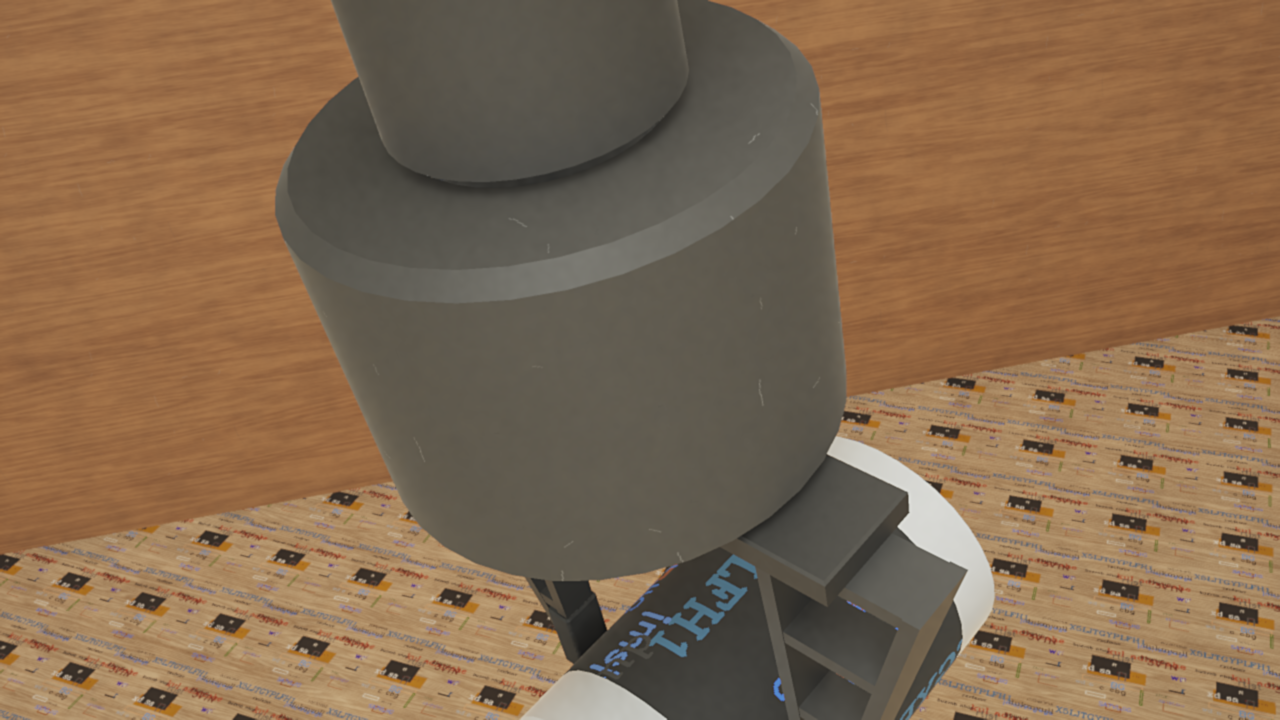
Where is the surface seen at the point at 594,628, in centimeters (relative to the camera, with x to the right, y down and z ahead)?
(-1.1, 6.6, 30.4)

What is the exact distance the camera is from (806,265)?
0.579ft

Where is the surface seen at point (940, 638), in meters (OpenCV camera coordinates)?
(0.072, 0.066, 0.293)

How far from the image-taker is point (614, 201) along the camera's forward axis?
0.16 metres

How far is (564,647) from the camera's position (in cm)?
30.7

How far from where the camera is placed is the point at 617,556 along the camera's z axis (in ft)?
0.61

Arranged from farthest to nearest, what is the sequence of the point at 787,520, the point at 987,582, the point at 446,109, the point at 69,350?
the point at 69,350, the point at 987,582, the point at 787,520, the point at 446,109

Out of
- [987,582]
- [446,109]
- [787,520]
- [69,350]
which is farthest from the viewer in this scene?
[69,350]

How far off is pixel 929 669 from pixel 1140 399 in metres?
1.99

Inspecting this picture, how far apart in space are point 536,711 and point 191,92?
1.60 meters

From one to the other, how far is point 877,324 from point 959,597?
6.110ft

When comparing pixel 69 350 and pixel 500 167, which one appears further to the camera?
pixel 69 350

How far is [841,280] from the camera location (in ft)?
6.77

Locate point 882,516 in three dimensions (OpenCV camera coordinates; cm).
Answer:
(3.8, 2.5, 19.3)

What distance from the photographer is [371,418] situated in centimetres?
18.9

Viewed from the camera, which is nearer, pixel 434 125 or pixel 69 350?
pixel 434 125

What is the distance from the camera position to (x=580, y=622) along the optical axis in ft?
0.98

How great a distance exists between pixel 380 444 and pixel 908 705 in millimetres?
156

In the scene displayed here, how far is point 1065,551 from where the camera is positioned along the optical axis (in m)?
1.82

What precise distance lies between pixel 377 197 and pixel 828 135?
5.929ft

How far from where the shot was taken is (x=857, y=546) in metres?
0.19

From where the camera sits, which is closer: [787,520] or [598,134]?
[598,134]

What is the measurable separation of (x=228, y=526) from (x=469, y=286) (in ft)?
6.59
